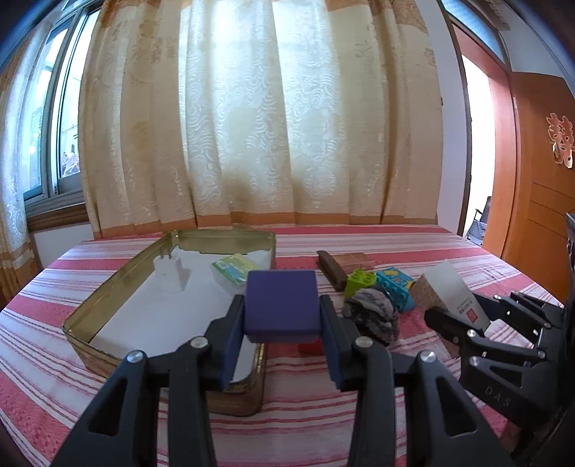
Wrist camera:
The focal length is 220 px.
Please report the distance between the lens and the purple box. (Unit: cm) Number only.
11.0
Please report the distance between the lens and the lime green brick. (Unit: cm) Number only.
25.1
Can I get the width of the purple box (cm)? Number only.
3.7
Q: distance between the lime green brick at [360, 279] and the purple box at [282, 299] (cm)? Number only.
17.0
